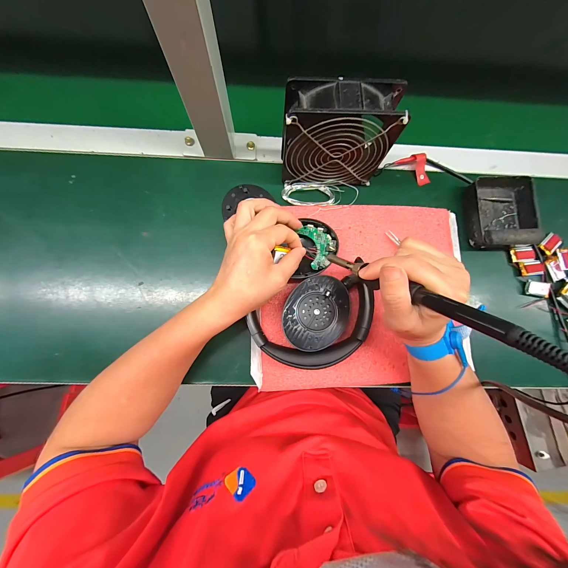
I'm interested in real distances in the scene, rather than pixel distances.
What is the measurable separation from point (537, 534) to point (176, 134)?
560 millimetres

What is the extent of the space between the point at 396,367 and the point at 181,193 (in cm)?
35.7

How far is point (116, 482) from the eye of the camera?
217 mm

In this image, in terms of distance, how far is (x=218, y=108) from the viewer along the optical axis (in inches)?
10.58

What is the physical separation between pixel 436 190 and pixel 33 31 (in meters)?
1.27

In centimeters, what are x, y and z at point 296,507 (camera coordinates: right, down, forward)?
(1.0, 18.6, 21.1)

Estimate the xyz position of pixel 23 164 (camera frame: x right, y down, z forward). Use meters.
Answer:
(-0.346, -0.158, 0.336)

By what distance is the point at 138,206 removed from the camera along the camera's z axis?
0.34 meters

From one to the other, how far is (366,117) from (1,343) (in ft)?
1.60

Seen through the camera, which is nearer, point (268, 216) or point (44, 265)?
point (268, 216)

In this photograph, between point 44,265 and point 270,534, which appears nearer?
point 270,534

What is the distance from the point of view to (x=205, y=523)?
0.645ft

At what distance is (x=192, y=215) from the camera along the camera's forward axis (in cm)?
33.7

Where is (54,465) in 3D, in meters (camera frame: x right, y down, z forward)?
(-0.191, 0.151, 0.211)

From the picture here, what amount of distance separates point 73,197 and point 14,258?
0.334 ft

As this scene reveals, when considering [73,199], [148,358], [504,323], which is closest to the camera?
[504,323]

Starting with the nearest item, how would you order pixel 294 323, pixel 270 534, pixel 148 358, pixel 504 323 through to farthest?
pixel 504 323
pixel 270 534
pixel 148 358
pixel 294 323

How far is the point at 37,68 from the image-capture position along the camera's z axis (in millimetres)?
836

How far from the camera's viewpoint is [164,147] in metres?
0.35

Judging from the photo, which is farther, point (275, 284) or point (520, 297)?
point (520, 297)

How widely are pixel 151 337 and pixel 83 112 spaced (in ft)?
4.24

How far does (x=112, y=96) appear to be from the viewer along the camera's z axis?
1042 mm

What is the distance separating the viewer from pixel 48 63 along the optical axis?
0.85m
